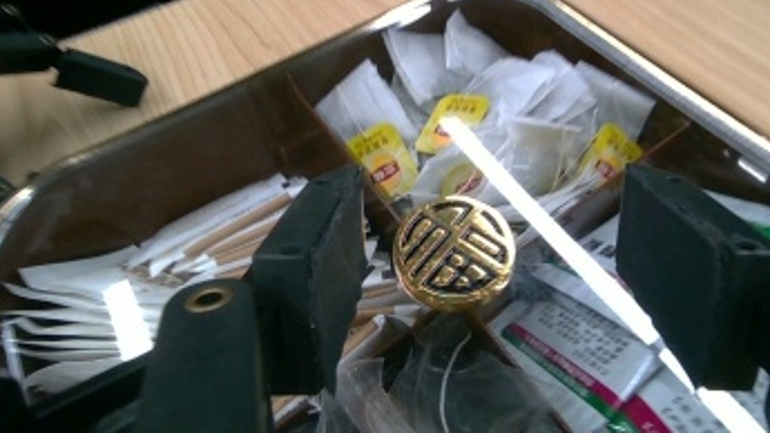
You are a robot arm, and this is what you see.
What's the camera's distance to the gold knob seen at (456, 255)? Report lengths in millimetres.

Roughly 131 millimetres.

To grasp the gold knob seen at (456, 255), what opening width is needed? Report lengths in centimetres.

Roughly 3.3 centimetres.

